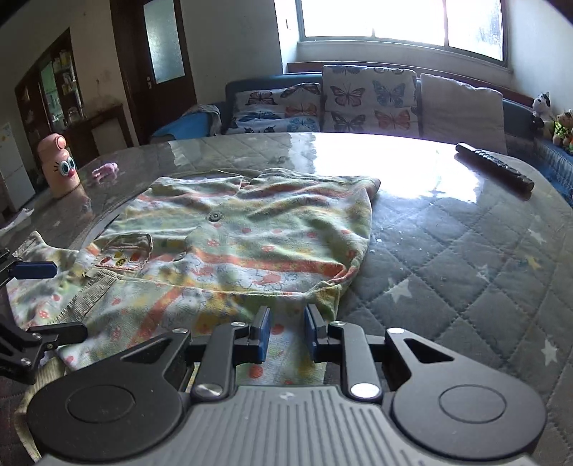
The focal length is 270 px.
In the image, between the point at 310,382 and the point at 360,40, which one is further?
the point at 360,40

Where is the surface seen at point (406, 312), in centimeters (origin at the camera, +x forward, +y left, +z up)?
(17.3, -8.5, -4.6)

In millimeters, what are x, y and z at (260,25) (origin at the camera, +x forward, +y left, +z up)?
(1443, 189, 1629)

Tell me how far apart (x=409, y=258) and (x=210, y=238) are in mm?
189

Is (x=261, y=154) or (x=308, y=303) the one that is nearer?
(x=308, y=303)

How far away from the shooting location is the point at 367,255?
22.2 centimetres

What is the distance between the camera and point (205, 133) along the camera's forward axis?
5.155ft

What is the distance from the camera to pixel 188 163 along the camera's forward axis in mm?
449

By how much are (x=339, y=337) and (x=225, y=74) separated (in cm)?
221.6

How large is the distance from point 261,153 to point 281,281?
30.1 centimetres

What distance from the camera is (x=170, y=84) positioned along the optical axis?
208.0 cm

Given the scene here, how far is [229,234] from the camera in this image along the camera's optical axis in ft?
0.87

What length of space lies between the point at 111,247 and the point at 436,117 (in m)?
1.74

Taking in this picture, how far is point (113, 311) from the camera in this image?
0.563 ft

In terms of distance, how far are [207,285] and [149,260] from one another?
0.09 meters

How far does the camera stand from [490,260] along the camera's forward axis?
19.8 cm

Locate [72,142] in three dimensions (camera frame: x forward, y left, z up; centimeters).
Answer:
(200.5, 231.2, 114.5)

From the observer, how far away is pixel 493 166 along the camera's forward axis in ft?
1.08

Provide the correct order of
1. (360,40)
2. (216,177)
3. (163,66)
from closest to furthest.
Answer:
(216,177) → (360,40) → (163,66)

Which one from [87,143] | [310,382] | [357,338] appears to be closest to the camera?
[357,338]

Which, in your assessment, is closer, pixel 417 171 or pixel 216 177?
pixel 417 171

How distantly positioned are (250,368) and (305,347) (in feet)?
0.12

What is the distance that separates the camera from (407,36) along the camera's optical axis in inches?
66.86
